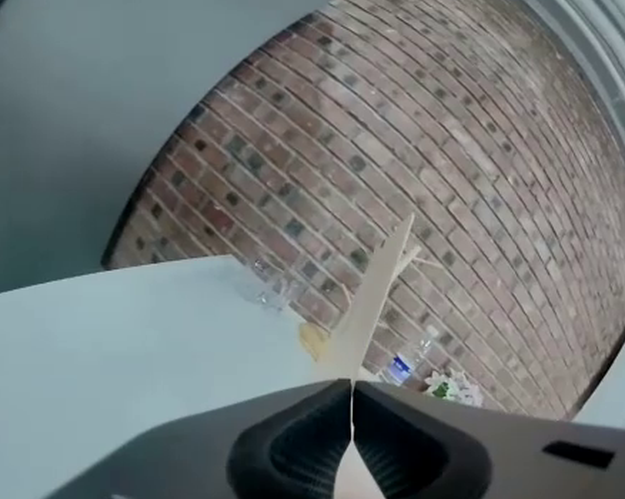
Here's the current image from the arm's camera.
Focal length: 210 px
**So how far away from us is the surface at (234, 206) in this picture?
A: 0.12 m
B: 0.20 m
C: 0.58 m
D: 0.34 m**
C

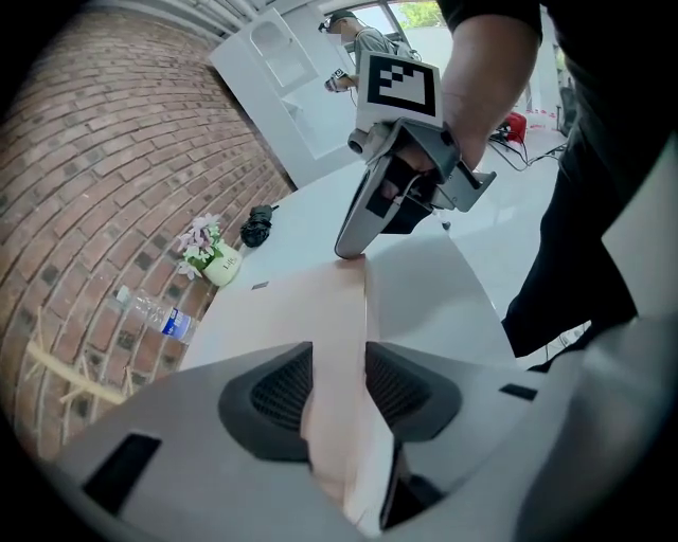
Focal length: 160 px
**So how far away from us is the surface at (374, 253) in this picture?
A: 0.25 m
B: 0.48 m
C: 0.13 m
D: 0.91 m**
A

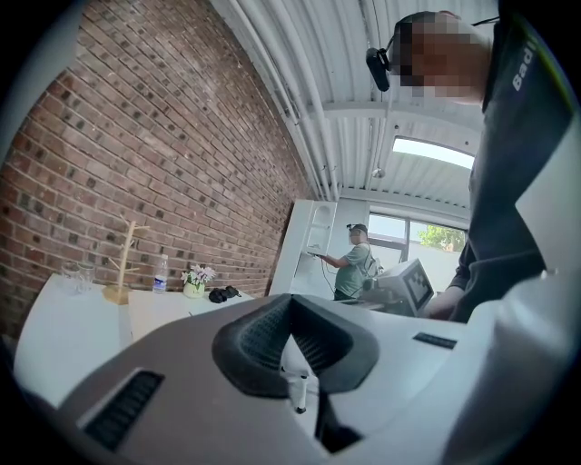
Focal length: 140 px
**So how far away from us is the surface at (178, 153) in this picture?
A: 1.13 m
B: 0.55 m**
B

